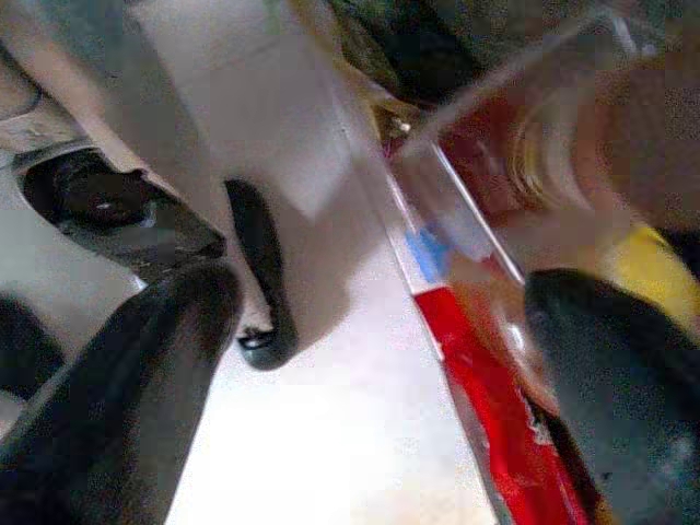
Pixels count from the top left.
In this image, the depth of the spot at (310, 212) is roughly 56 cm.
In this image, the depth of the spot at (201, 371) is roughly 8 cm.
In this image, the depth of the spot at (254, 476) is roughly 55 cm.
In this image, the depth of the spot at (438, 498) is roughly 55 cm.
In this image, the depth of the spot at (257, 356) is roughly 51 cm.
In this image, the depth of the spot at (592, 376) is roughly 8 cm.
